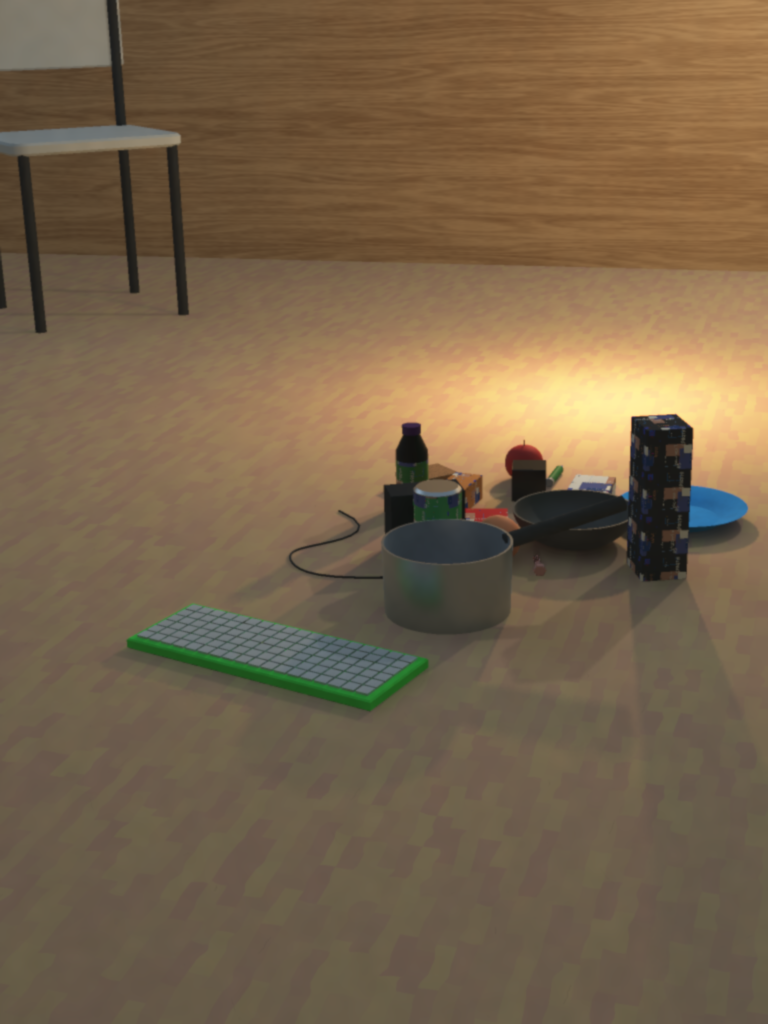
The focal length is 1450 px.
Between the keyboard @ (280, 655) and the bowl @ (566, 503), the one closer to the camera is the keyboard.
